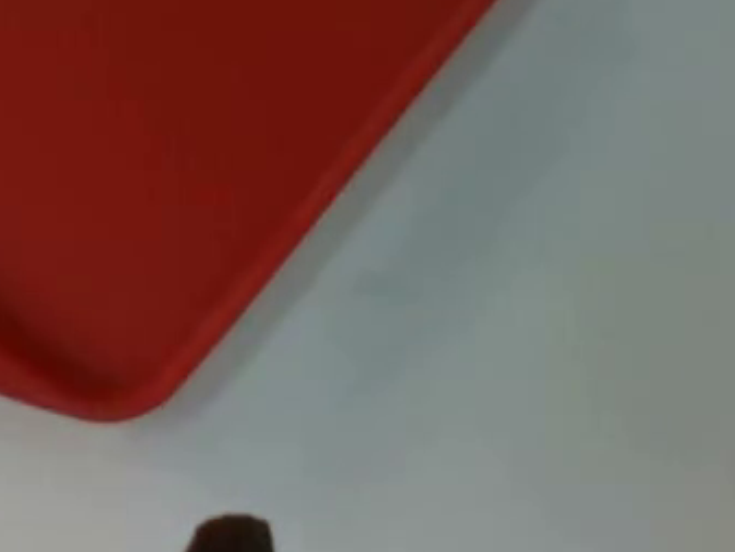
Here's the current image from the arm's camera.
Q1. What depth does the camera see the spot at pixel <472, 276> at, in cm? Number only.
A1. 41.3

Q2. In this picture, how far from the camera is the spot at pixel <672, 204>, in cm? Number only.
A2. 41.5

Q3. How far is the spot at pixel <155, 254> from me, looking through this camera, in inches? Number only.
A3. 16.5

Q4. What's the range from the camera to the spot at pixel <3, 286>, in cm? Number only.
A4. 41.9

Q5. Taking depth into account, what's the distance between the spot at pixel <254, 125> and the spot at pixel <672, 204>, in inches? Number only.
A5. 5.3

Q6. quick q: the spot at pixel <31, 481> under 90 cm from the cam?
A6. yes

